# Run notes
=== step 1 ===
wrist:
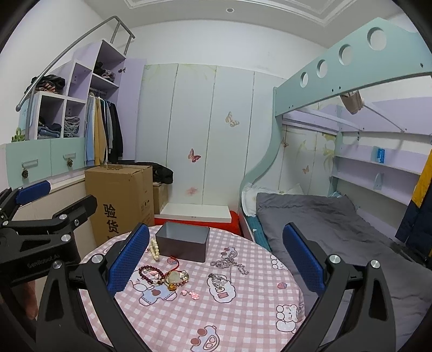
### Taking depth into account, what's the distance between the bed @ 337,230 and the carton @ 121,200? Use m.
1.50

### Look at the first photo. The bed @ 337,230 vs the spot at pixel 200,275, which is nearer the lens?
spot at pixel 200,275

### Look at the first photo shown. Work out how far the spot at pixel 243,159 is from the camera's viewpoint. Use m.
1.65

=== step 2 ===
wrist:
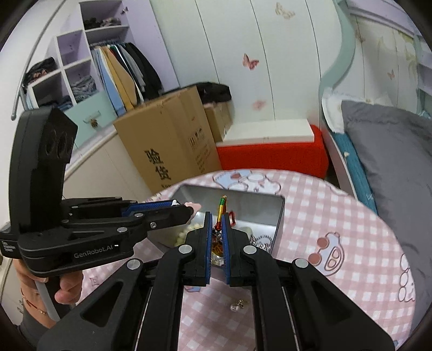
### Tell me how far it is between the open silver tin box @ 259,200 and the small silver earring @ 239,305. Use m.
0.13

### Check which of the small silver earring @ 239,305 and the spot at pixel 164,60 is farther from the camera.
spot at pixel 164,60

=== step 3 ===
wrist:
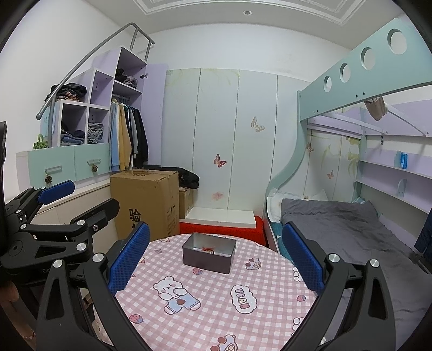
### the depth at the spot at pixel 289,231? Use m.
0.10

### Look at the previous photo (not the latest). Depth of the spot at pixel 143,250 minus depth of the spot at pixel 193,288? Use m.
0.06

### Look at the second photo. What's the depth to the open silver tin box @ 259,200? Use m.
0.19

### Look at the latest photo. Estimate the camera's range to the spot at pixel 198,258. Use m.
0.43

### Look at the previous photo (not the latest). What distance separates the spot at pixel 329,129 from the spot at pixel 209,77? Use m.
0.98

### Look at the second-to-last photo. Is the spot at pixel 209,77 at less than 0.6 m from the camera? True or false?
false

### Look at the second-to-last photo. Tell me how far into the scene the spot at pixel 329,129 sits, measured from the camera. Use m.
0.87

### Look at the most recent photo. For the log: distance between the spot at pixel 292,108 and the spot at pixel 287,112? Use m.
0.08

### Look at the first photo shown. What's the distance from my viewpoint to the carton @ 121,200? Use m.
0.95

